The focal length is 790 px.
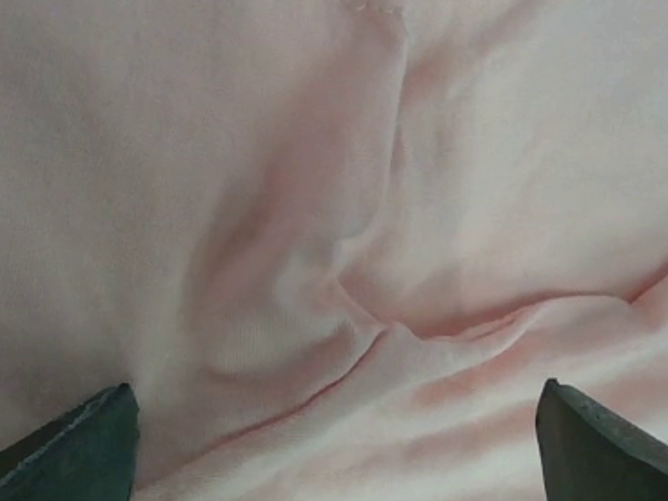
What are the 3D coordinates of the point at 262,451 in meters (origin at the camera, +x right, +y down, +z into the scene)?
(-0.015, 0.043, 0.165)

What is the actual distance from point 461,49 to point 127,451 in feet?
0.36

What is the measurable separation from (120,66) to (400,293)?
0.08m

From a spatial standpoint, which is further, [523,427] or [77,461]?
[523,427]

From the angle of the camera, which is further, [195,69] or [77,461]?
[195,69]

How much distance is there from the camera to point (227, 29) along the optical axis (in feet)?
0.48

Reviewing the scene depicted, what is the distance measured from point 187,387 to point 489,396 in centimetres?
8.3

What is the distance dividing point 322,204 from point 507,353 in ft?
0.23

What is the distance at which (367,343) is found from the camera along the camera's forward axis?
0.17 m

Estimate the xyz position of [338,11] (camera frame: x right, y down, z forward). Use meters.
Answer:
(0.001, -0.046, 0.158)

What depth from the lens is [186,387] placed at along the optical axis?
153 mm

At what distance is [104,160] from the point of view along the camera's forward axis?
138mm

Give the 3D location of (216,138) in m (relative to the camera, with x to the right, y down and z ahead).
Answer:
(-0.022, -0.020, 0.148)

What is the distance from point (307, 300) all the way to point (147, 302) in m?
0.03

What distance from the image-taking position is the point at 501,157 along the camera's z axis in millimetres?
187

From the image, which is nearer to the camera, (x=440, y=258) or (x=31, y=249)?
(x=31, y=249)

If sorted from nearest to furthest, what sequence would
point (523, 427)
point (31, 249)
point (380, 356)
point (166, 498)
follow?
1. point (31, 249)
2. point (166, 498)
3. point (380, 356)
4. point (523, 427)

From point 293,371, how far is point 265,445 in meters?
0.02

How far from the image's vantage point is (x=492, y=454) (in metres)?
0.20

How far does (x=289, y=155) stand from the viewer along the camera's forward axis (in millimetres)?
157

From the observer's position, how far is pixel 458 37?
0.17 meters

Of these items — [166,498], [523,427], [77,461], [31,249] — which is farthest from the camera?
[523,427]

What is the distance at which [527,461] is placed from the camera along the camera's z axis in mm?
210
